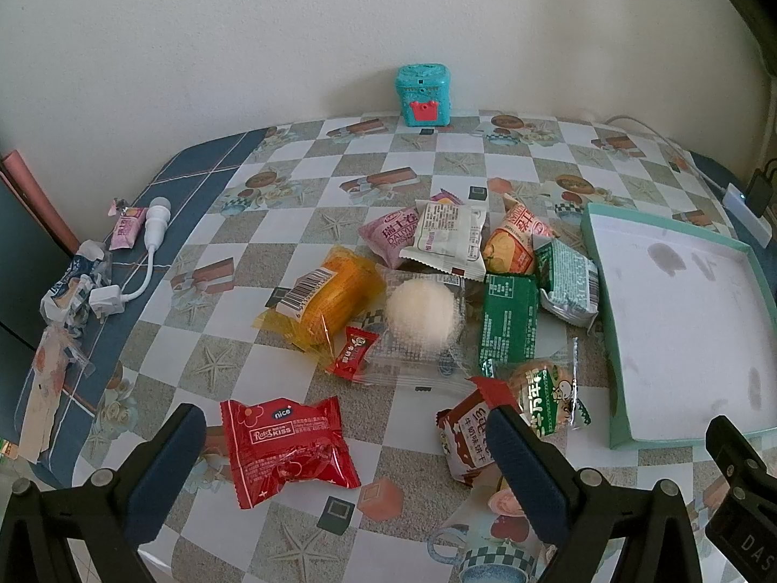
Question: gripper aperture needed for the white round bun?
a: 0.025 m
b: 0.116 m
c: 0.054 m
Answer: c

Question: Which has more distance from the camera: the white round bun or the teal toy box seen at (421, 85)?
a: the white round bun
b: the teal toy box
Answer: b

